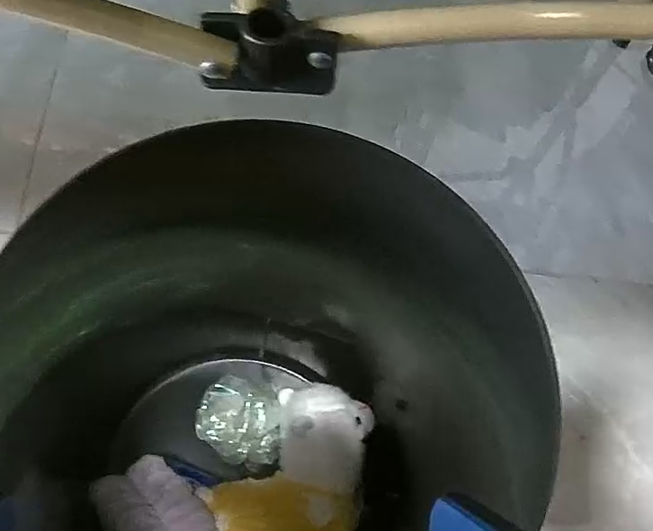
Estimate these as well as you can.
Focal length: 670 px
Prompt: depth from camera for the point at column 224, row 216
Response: approximately 31.0 centimeters

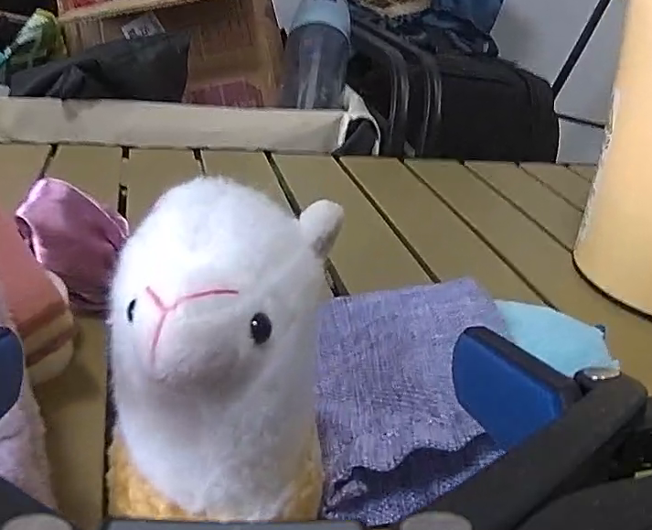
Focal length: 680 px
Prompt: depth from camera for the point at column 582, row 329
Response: approximately 28.4 centimeters

